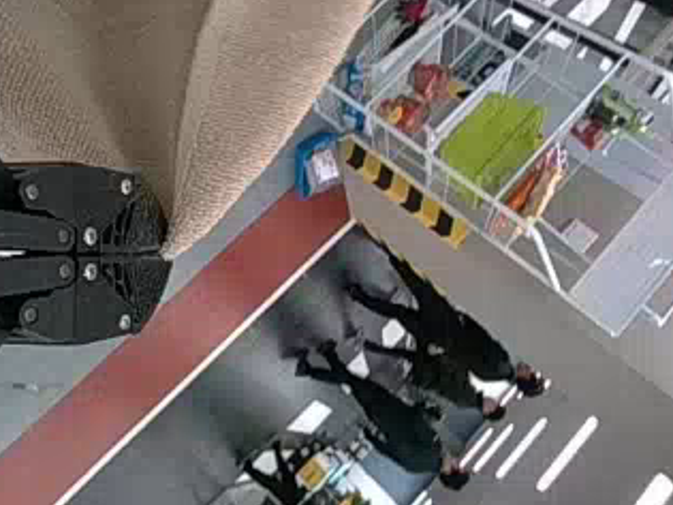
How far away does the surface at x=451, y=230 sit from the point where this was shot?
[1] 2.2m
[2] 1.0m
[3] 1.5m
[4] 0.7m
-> 1
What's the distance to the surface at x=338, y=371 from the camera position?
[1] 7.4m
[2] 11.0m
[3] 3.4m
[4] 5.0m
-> 4
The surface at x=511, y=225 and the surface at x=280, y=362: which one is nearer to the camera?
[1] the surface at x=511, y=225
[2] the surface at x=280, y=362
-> 1
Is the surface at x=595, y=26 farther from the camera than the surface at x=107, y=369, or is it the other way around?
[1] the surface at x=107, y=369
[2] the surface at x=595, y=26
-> 2
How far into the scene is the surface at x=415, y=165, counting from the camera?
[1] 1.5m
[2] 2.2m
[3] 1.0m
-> 2
